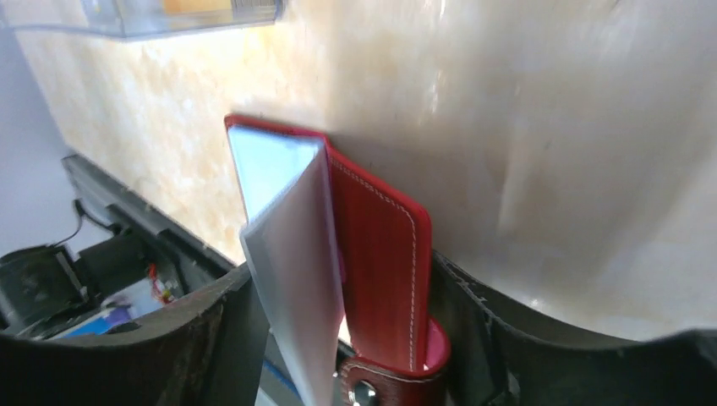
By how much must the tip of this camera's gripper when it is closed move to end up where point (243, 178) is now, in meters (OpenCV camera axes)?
(-0.061, -0.036, 0.058)

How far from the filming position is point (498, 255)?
12.9cm

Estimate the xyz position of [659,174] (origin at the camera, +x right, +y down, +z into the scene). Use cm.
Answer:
(7.4, -0.8, 8.9)

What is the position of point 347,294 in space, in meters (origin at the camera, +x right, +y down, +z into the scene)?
(-0.005, 0.042, 0.172)

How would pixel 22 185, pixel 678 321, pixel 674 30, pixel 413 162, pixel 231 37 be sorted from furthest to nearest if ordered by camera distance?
1. pixel 22 185
2. pixel 231 37
3. pixel 413 162
4. pixel 678 321
5. pixel 674 30

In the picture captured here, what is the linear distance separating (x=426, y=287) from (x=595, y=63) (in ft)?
0.26

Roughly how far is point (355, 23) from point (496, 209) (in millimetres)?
82

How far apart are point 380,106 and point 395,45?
2.3 centimetres

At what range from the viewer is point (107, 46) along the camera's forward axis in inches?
11.49

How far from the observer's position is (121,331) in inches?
2.72

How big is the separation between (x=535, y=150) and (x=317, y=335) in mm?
102

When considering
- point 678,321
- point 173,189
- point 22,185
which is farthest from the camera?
point 22,185

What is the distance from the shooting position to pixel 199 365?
7.5 cm

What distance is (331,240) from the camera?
15.8 centimetres

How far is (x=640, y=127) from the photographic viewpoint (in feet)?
0.29

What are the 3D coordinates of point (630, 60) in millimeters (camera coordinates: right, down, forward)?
(63, -34, 84)

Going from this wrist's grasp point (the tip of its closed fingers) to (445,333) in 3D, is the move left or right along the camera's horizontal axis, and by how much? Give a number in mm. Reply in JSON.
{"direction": "right", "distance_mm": 31}

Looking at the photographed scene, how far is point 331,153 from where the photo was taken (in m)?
0.15

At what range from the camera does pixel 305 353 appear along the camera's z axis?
0.13 m

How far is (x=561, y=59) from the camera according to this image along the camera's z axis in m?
0.09

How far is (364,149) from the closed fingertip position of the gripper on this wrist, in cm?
4.4

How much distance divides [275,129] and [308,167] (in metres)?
0.05

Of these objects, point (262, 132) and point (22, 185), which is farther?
point (22, 185)

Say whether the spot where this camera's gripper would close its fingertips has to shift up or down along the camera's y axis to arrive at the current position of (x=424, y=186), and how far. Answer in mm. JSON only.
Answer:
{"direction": "up", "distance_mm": 28}

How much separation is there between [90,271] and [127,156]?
0.446 ft

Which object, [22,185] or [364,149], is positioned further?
[22,185]
